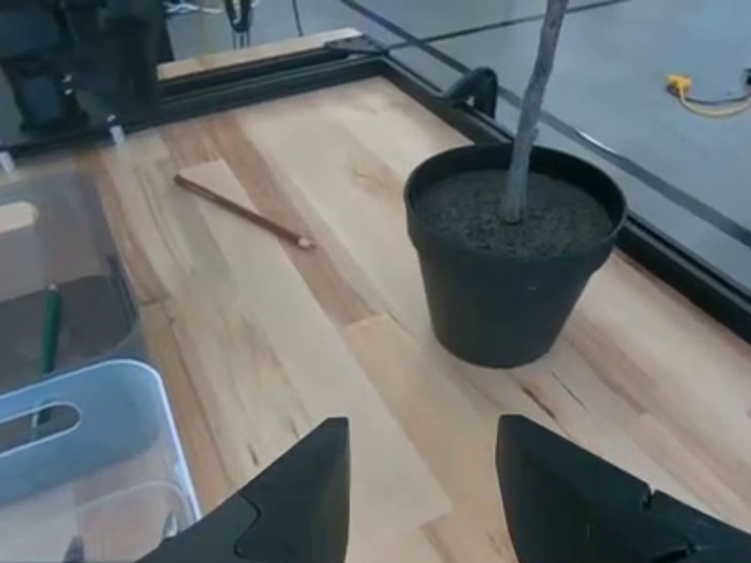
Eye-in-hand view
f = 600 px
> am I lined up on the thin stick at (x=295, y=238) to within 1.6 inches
no
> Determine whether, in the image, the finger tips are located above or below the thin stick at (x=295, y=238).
below
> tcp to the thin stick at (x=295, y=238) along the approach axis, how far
about 37.5 centimetres
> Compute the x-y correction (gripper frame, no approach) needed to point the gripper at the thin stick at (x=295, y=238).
left: 6.9 centimetres, down: 4.0 centimetres
